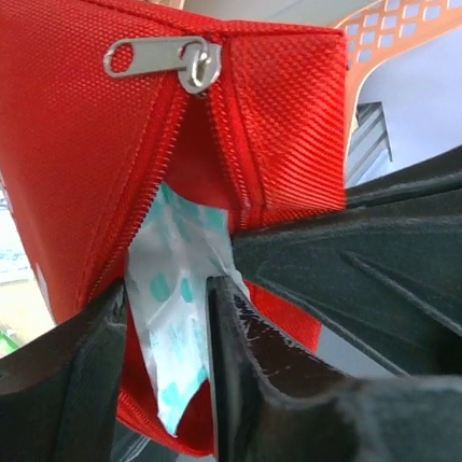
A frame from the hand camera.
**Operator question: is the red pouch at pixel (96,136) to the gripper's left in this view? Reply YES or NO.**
YES

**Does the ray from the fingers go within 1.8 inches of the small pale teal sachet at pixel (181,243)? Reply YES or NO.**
YES

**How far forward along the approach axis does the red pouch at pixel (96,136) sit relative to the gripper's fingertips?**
Around 0.8 centimetres to go.

